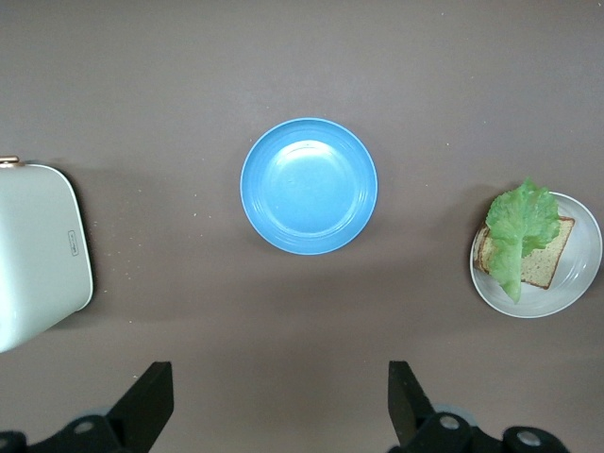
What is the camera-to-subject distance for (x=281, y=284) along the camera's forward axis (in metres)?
0.584

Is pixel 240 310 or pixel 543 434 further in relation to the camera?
pixel 240 310

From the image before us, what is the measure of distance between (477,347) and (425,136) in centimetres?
35.5

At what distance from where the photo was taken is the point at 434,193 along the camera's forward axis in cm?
55.2

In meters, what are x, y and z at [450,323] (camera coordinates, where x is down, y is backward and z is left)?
(0.151, -0.592, -0.237)

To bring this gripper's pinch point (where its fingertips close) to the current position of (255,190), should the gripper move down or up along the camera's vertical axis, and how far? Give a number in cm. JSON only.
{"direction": "up", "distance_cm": 12.2}

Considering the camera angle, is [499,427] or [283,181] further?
[499,427]

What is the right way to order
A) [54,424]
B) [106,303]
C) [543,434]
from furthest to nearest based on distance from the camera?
[54,424], [106,303], [543,434]

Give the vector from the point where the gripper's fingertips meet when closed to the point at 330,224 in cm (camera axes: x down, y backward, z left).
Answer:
(-7.2, -39.3, -4.9)

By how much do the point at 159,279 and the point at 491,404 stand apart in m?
0.596

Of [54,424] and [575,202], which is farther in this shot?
[54,424]

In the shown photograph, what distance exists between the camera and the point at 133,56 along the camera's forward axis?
519 mm

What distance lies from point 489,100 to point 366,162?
0.200 m

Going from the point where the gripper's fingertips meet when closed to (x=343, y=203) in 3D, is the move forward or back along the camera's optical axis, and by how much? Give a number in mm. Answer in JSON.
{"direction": "forward", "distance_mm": 386}

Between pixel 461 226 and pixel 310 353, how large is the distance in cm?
31.5

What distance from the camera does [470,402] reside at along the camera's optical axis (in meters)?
0.620

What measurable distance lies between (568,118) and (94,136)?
0.698 metres

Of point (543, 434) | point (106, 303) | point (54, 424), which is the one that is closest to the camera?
point (543, 434)

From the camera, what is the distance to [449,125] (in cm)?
53.2

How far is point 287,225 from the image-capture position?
21.98 inches

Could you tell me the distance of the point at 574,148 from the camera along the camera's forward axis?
536 mm

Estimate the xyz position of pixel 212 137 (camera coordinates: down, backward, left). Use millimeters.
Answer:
(-138, -540, 136)

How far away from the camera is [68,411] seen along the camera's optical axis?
2.084 ft

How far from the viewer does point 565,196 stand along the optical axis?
528 millimetres

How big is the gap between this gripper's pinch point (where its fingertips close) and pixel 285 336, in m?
0.451

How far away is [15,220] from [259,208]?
0.986 ft

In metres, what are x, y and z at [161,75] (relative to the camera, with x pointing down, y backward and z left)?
(-0.223, -0.523, 0.206)
